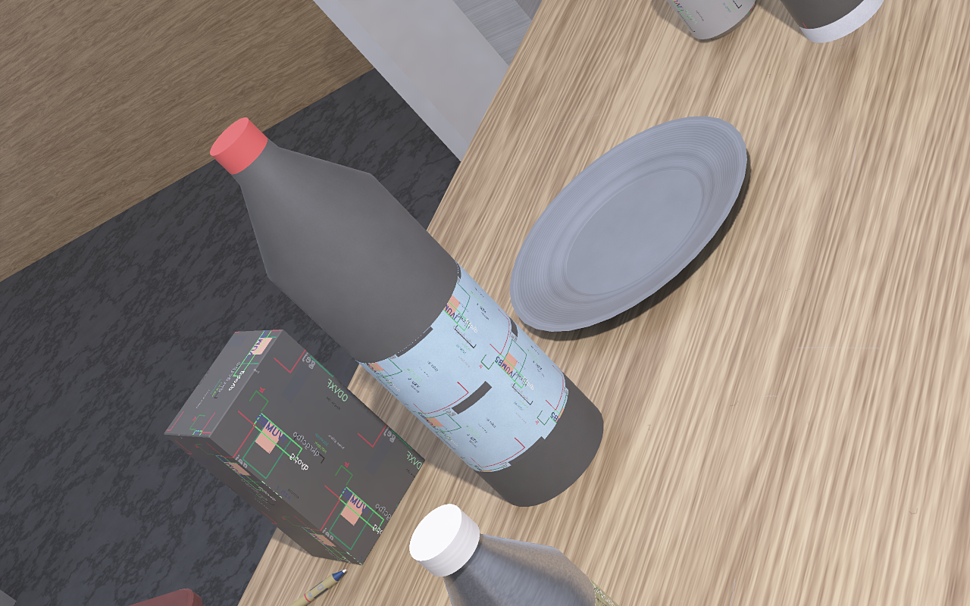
Work out how far the box at <296, 445> is from the camera's viewpoint. -> approximately 99.2 centimetres
Give the depth of the surface at <133, 8> relative to the camera. -> approximately 452.4 centimetres
For the log: distance between the box at <296, 445> and the bottle at <413, 317>? -> approximately 19.0 centimetres
